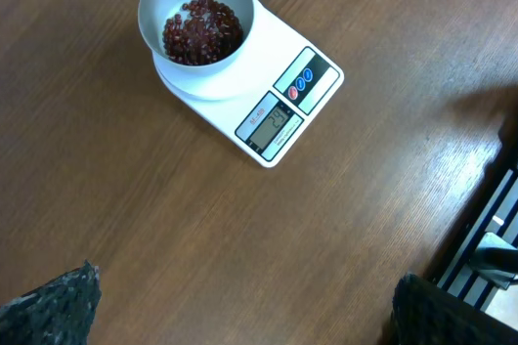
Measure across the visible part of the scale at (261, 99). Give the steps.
Physical size: about 15.2 cm
Edge pixels: (206, 119), (284, 24)
Apparent size = sqrt((284 - 206)^2 + (119 - 24)^2) = 123 px
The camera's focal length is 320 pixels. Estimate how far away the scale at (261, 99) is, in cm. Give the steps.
Distance = focal length * physical size / apparent size = 320 * 15.2 / 123 = 39.5 cm
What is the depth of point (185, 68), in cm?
32.9
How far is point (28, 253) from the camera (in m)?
0.377
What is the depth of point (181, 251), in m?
0.378
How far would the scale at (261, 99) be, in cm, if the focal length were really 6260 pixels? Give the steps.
Distance = focal length * physical size / apparent size = 6260 * 15.2 / 123 = 773.6 cm
